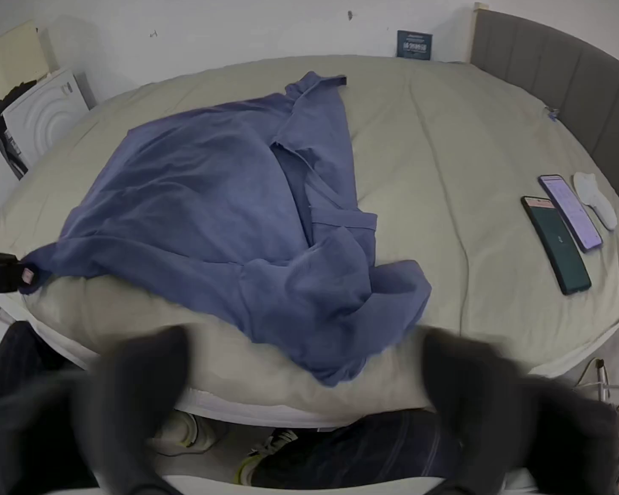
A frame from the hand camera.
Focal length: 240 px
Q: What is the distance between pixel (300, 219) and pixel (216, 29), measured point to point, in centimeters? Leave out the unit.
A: 115.2
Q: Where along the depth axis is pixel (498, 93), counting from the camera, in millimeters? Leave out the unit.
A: 476
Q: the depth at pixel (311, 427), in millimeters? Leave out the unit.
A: 171
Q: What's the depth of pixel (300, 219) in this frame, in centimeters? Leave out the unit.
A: 27.0
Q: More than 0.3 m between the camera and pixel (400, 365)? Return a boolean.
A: false
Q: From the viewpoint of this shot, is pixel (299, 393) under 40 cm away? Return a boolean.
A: true
